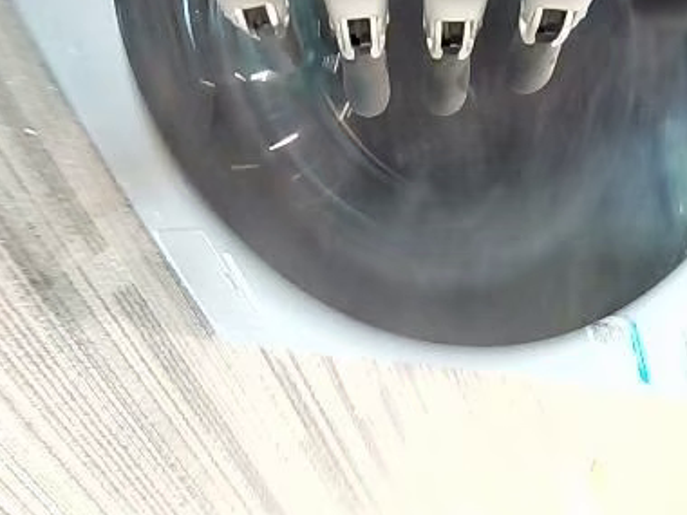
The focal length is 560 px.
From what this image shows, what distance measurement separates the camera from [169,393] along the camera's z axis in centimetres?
71.9

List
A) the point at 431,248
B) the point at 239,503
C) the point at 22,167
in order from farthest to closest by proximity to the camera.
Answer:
the point at 239,503 → the point at 22,167 → the point at 431,248

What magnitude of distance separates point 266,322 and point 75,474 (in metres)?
0.25

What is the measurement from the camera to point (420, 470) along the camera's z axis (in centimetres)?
111.4

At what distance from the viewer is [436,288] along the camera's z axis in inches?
17.74

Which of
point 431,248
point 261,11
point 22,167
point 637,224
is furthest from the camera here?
point 22,167

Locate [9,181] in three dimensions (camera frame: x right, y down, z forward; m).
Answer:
(-0.313, -0.073, 0.585)

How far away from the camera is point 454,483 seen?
1219 millimetres

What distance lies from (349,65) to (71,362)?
0.58 metres

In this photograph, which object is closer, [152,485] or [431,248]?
[431,248]

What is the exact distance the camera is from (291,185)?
0.50m

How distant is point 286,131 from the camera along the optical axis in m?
0.48

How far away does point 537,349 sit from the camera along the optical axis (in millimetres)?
425

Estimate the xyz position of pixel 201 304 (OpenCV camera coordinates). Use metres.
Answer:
(-0.164, 0.056, 0.699)

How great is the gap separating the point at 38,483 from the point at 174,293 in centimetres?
23.0

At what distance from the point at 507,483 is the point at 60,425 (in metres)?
1.11

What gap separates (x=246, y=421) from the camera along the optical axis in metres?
0.81

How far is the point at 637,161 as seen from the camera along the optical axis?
0.32m

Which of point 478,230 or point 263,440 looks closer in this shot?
point 478,230

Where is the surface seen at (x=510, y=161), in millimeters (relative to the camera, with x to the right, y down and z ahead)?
(117, -67, 381)

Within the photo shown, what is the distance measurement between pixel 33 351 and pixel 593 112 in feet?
1.86

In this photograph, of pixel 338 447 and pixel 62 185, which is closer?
pixel 62 185

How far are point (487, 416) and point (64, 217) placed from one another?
1.02 meters
